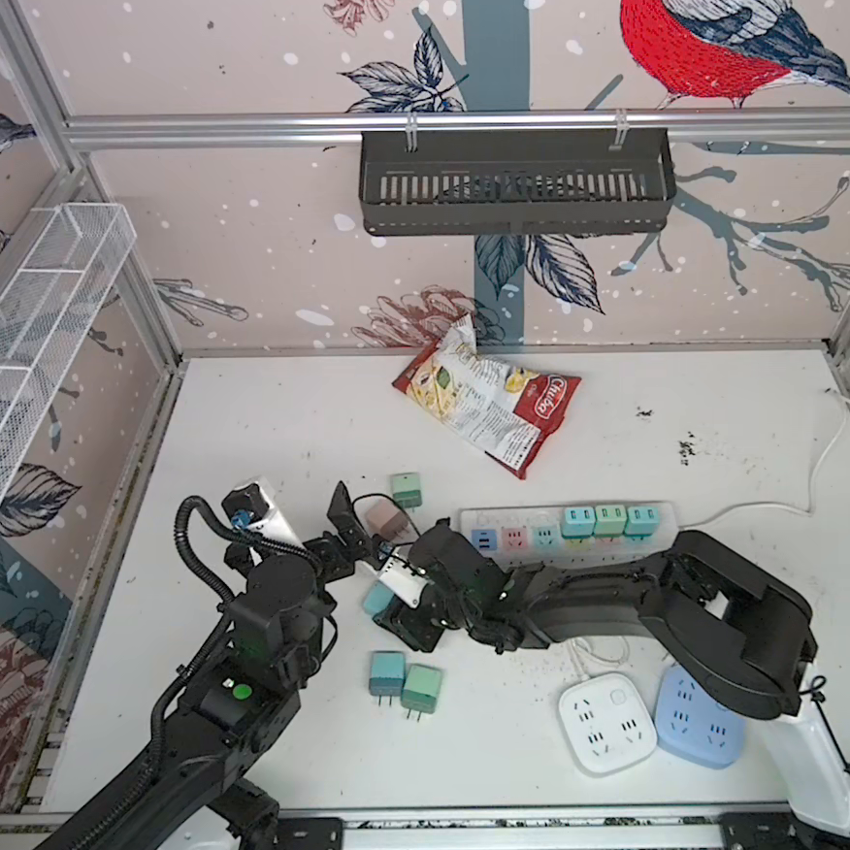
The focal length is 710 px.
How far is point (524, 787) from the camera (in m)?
0.799
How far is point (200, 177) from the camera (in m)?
1.019
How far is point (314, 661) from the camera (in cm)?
63.9
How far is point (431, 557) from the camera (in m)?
0.743
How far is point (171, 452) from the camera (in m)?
1.118
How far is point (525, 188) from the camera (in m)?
1.068
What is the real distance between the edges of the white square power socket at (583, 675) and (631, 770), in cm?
11.2
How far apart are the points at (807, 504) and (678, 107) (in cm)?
59.2
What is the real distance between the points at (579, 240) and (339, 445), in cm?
50.1
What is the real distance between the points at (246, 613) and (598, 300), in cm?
83.4
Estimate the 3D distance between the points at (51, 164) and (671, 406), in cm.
97.7
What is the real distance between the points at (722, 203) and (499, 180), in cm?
33.8
